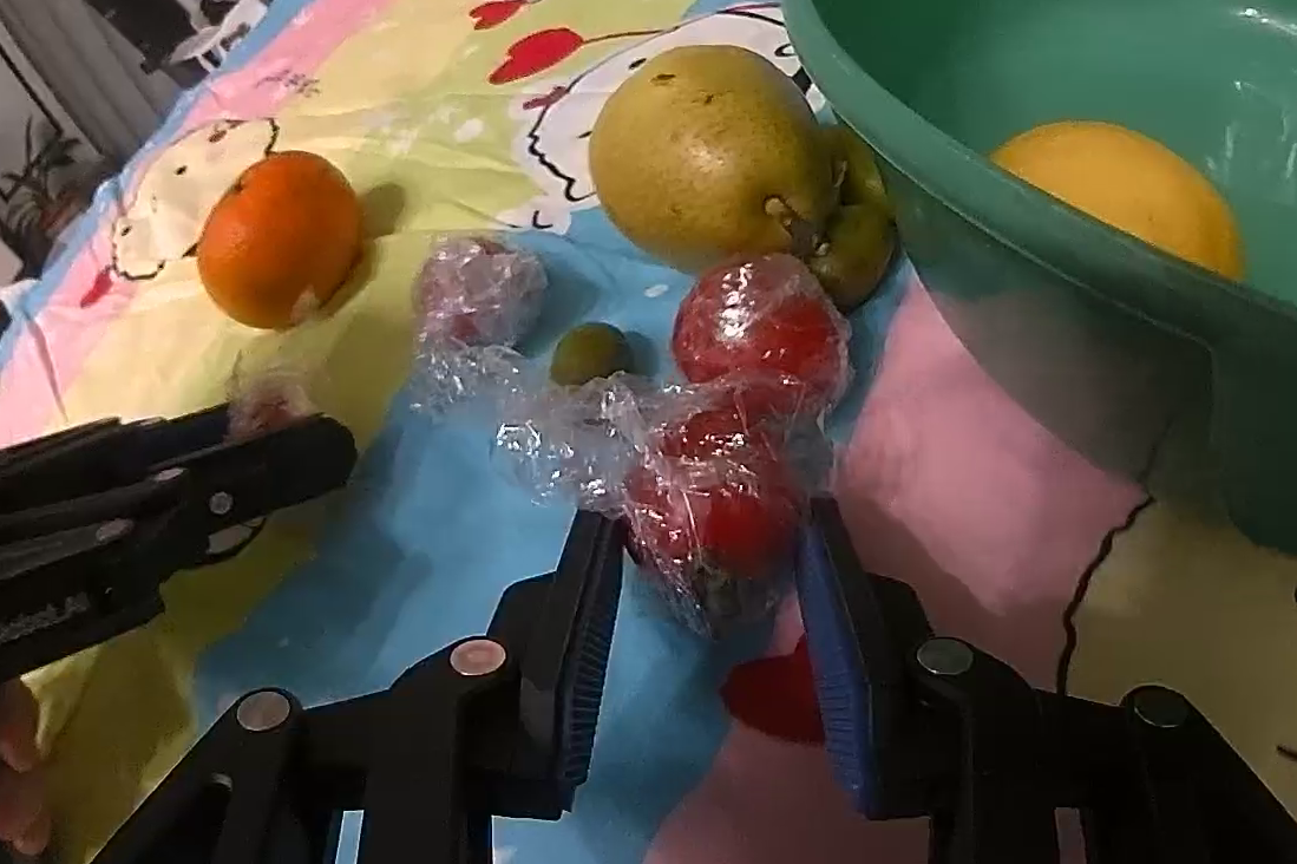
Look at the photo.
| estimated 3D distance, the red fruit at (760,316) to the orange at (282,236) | 7 inches. |
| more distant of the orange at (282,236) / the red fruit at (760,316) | The orange. |
